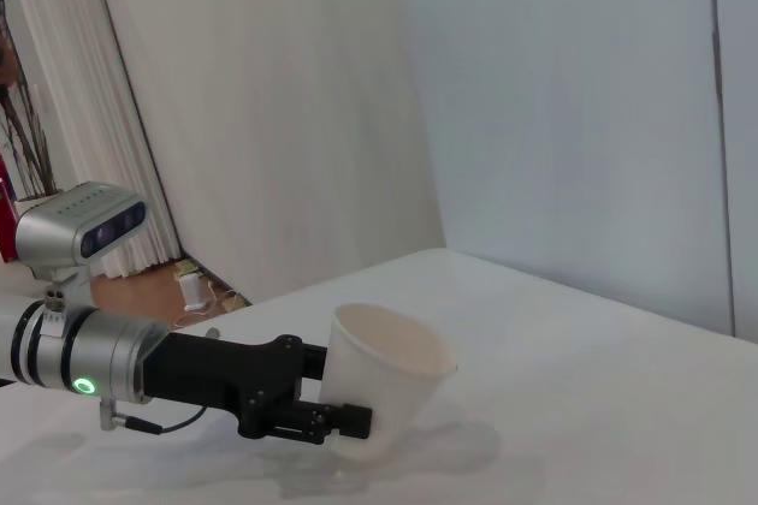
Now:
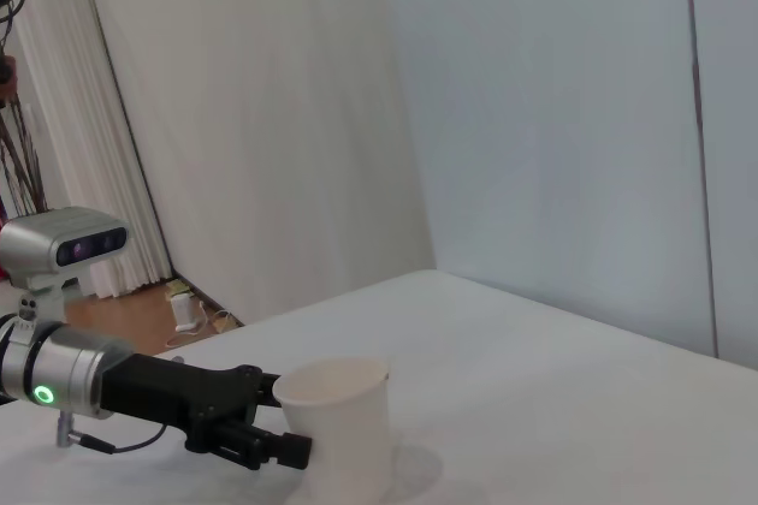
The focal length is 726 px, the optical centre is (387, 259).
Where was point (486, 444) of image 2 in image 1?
[499, 424]
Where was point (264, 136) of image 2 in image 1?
[271, 115]
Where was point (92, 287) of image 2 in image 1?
[101, 268]
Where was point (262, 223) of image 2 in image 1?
[270, 202]
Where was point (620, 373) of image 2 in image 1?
[635, 353]
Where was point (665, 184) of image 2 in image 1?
[684, 159]
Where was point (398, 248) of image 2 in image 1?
[408, 227]
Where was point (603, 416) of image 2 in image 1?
[618, 396]
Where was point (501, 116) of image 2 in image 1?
[513, 90]
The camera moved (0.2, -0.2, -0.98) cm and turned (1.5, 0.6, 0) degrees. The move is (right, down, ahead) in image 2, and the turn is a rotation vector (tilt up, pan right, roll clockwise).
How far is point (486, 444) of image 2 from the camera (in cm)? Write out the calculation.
In image 1: (499, 424)
Lens distortion: small
Corrected for the turn = (499, 424) rotated by (-1.5, -0.6, 0) degrees = (492, 444)
Shift in x = 492 - 486 = 6 px, too small to triangulate
Estimated depth ≈ 49.5 cm
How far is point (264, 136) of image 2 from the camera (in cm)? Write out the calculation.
In image 1: (271, 115)
Lens distortion: small
Corrected for the turn = (271, 115) rotated by (-1.5, -0.6, 0) degrees = (264, 134)
Shift in y = 134 - 136 = -2 px, too small to triangulate
Estimated depth ≈ 170.4 cm
